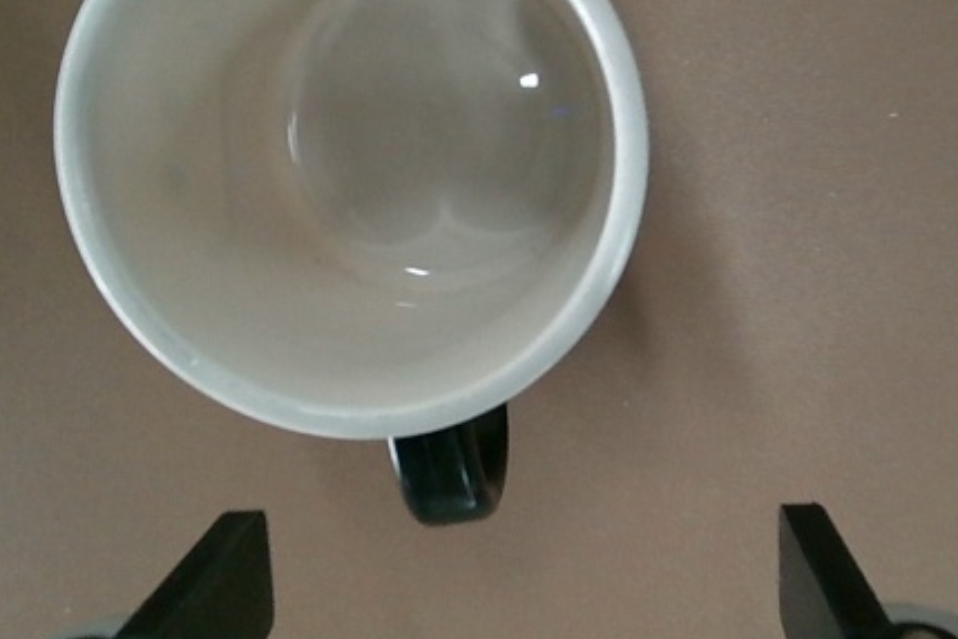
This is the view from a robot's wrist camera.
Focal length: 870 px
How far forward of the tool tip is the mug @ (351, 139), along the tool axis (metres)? 0.068 m
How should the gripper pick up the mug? Grip the handle gently and keep it upright.
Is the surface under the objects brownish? Yes, it is.
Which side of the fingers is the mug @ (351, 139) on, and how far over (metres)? 0.048 m to the left
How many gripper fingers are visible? Two.
